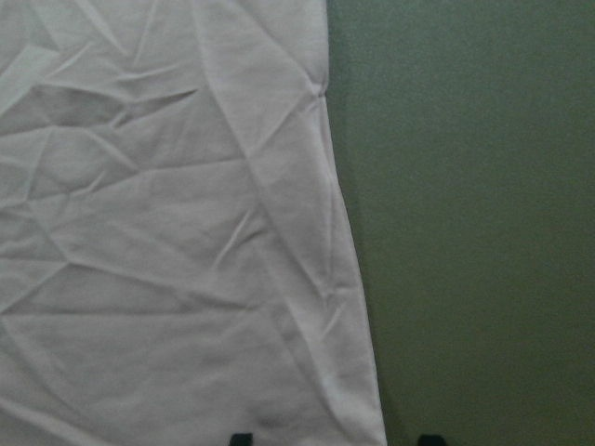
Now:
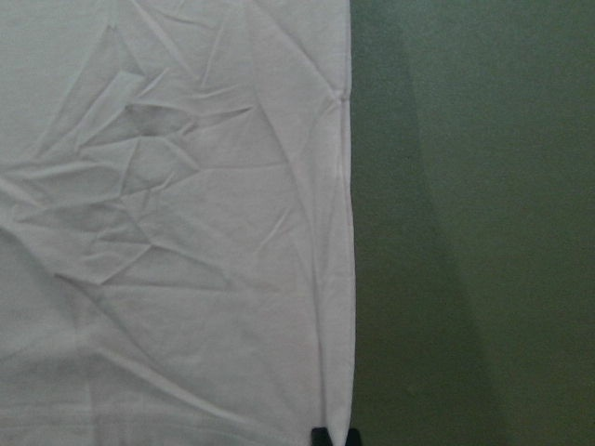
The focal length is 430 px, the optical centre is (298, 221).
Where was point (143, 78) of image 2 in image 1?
[58, 54]
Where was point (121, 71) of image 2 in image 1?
[29, 44]
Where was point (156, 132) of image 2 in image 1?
[75, 121]
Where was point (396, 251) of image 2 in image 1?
[376, 270]
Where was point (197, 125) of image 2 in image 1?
[127, 113]
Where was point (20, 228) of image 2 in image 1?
out of view
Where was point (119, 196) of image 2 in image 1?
[25, 201]
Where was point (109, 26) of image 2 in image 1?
out of view
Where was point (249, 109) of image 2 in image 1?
[194, 93]
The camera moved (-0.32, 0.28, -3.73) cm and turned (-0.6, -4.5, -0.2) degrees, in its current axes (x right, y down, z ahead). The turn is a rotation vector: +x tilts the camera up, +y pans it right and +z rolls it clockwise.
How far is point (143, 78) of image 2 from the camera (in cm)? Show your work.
Match in image 1: (58, 54)
Lens distortion: small
With the camera's turn undone = (58, 54) rotated by (0.6, 4.5, 0.2) degrees = (100, 55)
Parallax in x = 100 - 143 = -43 px
Pixels from centre = 100 - 298 = -198 px
Depth = (focal length × move right - pixels from centre × move ahead) / parallax = (430 × (-0.32) - (-198) × (-3.73)) / (-43) = (-137.6 - 738.54) / (-43) = -876.14 / (-43) = 20.4 cm
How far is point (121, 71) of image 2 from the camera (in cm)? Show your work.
Match in image 1: (29, 44)
Lens distortion: small
With the camera's turn undone = (29, 44) rotated by (0.6, 4.5, 0.2) degrees = (73, 46)
Parallax in x = 73 - 121 = -48 px
Pixels from centre = 73 - 298 = -225 px
Depth = (focal length × move right - pixels from centre × move ahead) / parallax = (430 × (-0.32) - (-225) × (-3.73)) / (-48) = (-137.6 - 839.25) / (-48) = -976.85 / (-48) = 20.4 cm
